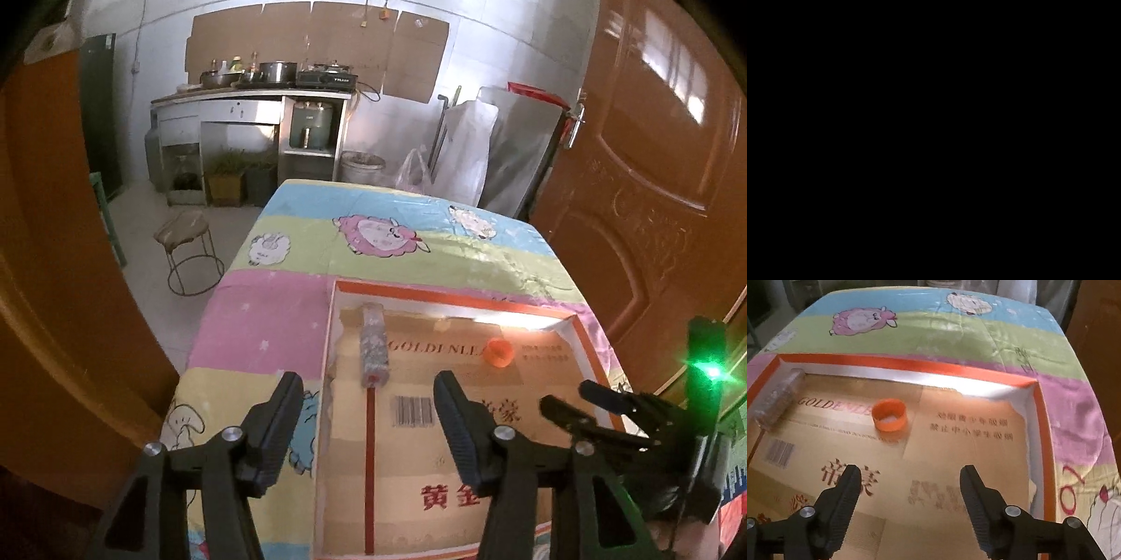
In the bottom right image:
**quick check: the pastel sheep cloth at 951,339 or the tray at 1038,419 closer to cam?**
The tray

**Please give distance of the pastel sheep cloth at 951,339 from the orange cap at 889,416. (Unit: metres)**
0.155 m

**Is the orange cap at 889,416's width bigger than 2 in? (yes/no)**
No

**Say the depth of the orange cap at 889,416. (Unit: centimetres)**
18.9 cm

